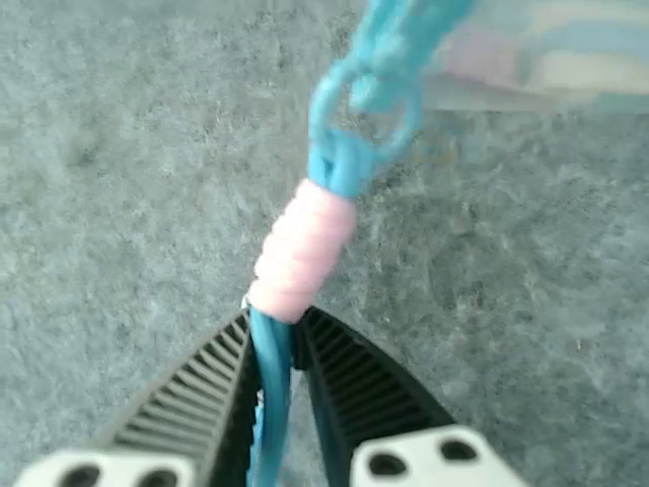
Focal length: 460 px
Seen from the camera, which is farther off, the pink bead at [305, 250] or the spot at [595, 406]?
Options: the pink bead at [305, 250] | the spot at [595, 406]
the spot at [595, 406]
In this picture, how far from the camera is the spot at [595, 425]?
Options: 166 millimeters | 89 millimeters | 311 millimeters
166 millimeters
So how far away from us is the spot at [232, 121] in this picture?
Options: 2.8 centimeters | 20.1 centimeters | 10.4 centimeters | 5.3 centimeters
20.1 centimeters
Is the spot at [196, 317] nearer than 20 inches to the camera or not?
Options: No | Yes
Yes
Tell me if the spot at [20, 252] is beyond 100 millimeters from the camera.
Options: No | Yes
Yes
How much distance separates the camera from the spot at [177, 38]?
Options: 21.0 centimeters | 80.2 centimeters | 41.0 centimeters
21.0 centimeters
